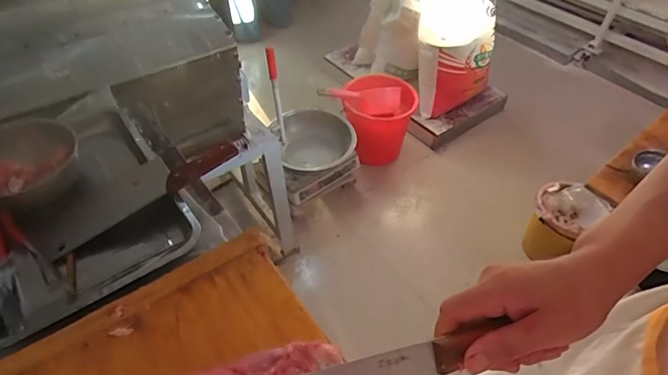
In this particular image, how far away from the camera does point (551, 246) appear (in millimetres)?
1626

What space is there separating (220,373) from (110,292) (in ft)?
0.780

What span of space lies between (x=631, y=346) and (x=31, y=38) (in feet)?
3.502

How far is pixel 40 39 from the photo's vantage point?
0.880 m

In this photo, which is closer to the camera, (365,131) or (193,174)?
(193,174)

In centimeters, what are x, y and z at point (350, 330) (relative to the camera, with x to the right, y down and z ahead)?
(5.8, 49.2, 150.5)

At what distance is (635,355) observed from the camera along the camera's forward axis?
38.0 cm

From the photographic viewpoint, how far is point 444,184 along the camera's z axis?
214.3cm

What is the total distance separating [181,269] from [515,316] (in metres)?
0.404

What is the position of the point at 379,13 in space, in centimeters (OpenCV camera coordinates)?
(26.0, -98.1, 247.3)

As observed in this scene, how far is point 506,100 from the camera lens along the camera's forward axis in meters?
2.526

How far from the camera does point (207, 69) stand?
1023 millimetres

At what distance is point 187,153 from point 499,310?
1.050m

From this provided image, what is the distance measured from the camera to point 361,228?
6.174ft

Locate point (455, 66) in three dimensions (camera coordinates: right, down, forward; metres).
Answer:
(0.583, -0.580, 2.103)

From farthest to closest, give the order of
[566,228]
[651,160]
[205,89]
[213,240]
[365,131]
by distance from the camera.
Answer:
[365,131] > [566,228] > [651,160] > [205,89] > [213,240]

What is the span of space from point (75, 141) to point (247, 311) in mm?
449

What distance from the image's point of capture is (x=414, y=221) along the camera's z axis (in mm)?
2010

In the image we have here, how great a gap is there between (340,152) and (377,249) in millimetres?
449

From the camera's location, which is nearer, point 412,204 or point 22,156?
point 22,156

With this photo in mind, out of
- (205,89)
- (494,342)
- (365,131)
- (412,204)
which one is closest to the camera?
(494,342)

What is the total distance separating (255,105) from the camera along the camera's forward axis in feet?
7.492
